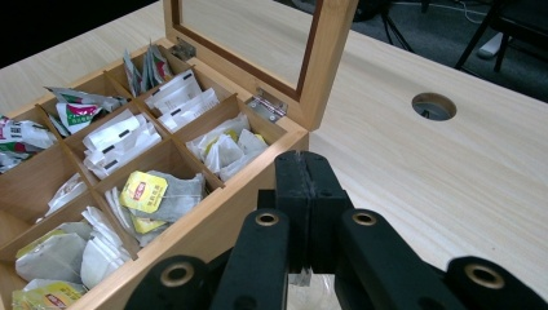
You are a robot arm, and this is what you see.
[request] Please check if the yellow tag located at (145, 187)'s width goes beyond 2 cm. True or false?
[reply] True
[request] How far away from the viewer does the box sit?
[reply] About 26.1 cm
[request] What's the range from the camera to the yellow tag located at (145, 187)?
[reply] About 21.6 cm
